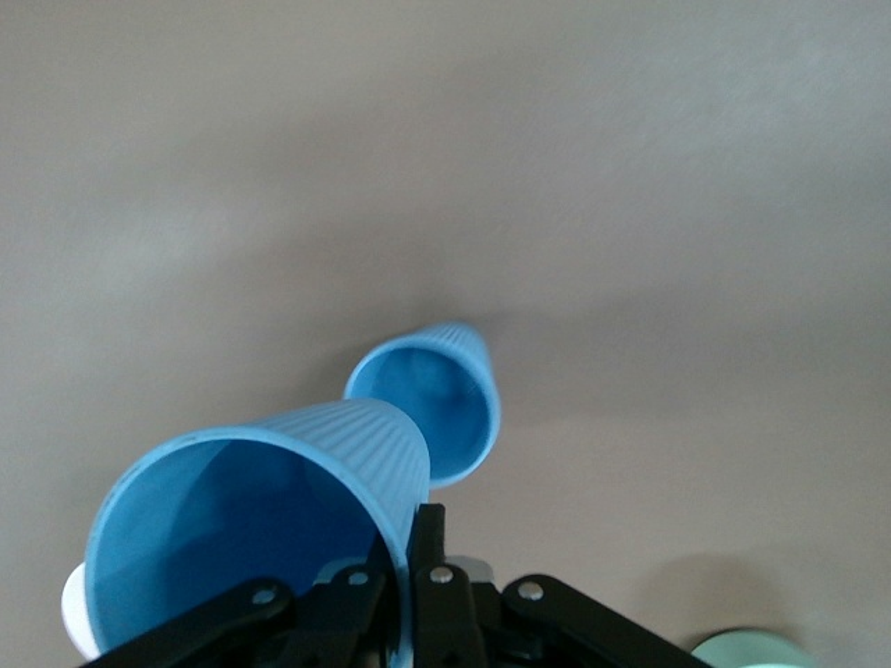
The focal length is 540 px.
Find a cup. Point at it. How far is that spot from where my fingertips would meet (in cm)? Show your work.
Where the fingertips would meet: at (413, 532), depth ≈ 16.4 cm
Cup: at (286, 494), depth ≈ 20.4 cm
Ahead = object depth − fingertip depth = 20.4 − 16.4 = 4.0 cm
Right of the fingertips ≈ -5.1 cm
Down from the fingertips ≈ 0.1 cm
Distance = √(ahead² + right² + down²) = √(4.0² + (-5.1)² + 0.1²) = 6.5 cm
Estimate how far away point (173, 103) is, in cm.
37.2
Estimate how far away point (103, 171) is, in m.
0.392
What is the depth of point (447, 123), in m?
0.348
